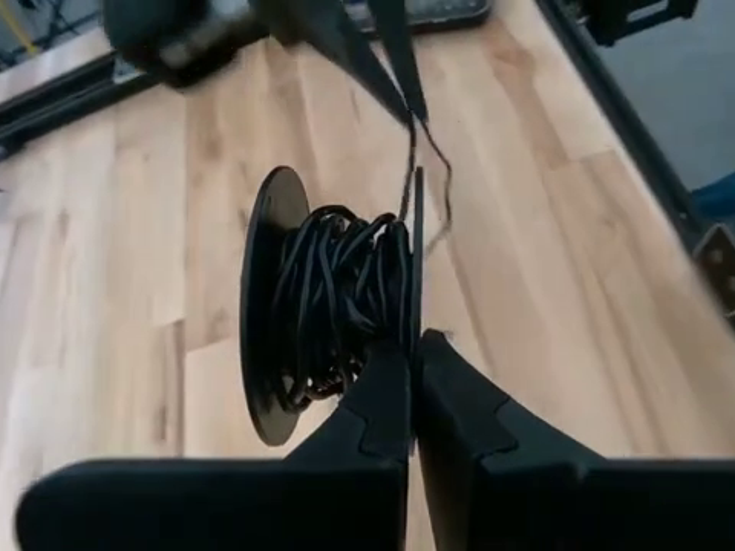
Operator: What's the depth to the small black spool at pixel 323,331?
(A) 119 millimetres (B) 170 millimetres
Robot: (A)
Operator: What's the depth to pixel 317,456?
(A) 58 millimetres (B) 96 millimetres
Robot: (A)
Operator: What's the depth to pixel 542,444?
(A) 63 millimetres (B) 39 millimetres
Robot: (A)
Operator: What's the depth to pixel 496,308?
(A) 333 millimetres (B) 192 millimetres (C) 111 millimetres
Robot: (A)
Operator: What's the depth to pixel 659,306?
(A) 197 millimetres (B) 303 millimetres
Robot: (B)
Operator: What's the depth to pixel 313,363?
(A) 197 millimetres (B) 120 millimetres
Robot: (B)
